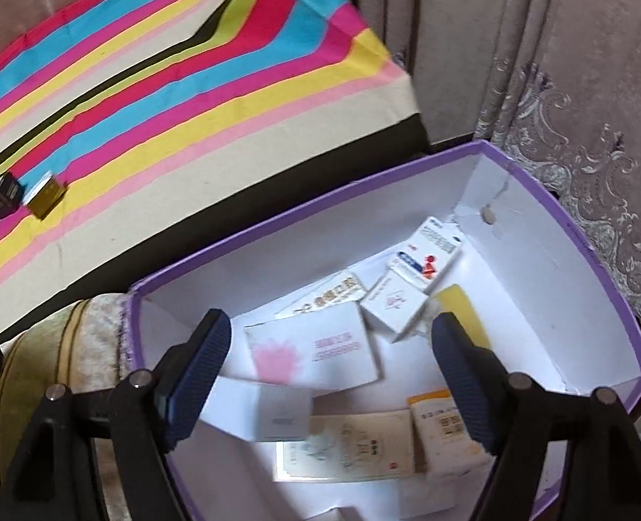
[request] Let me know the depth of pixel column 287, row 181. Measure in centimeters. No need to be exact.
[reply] 24 cm.
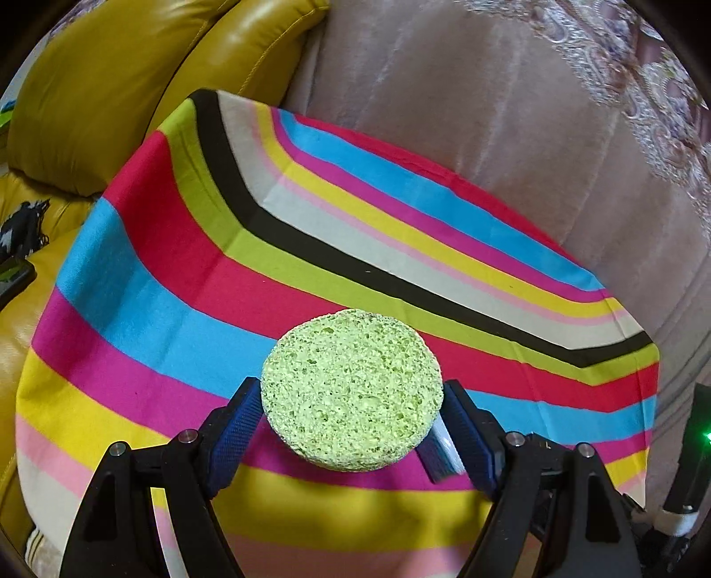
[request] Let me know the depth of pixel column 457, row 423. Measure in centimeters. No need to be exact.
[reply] 9 cm.
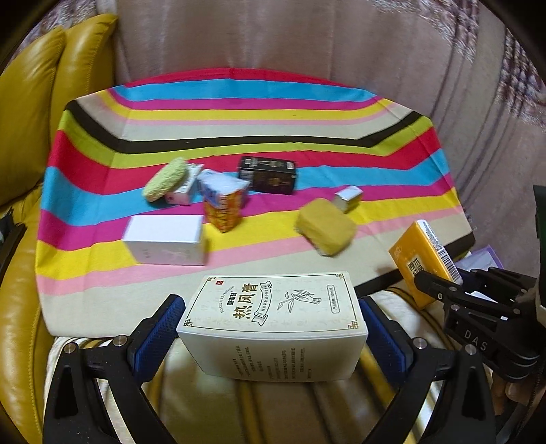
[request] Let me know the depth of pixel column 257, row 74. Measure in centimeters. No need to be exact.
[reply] 49 cm.
